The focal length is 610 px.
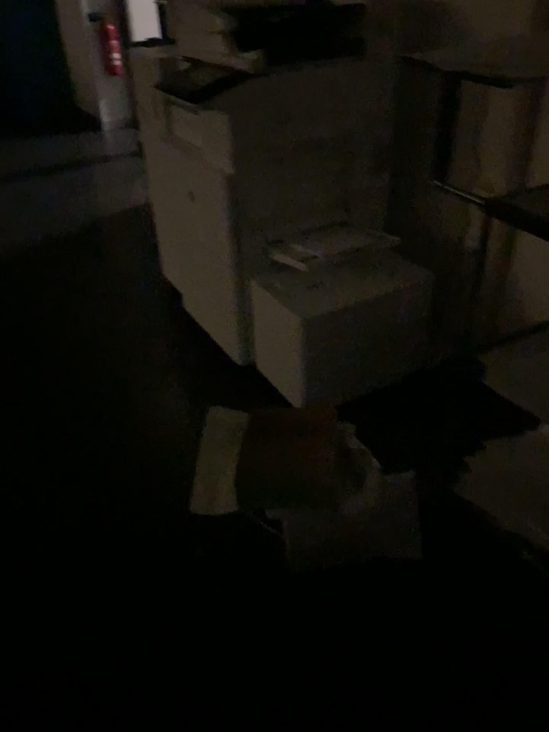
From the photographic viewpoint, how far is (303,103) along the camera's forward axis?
1936 millimetres

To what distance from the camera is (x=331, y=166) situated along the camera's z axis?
6.61 feet

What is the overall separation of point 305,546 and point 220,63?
1465 millimetres

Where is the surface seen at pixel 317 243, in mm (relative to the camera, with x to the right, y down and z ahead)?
(147, -383, 2033)

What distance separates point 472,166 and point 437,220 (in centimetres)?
33

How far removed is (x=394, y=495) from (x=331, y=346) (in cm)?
49

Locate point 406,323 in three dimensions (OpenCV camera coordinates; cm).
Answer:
(46, -12, 213)

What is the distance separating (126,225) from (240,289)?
1790 millimetres

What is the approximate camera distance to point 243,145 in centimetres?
190

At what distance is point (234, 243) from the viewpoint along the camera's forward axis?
6.74 feet

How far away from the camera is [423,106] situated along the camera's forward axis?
6.80 ft

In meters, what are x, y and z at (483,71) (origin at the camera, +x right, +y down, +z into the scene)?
(0.61, -0.84, 1.78)

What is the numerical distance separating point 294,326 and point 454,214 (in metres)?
0.73

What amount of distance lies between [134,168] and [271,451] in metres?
3.57

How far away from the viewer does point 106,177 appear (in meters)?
4.47

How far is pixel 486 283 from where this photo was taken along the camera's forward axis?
2.14 metres

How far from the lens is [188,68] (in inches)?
84.5

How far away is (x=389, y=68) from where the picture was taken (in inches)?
81.3
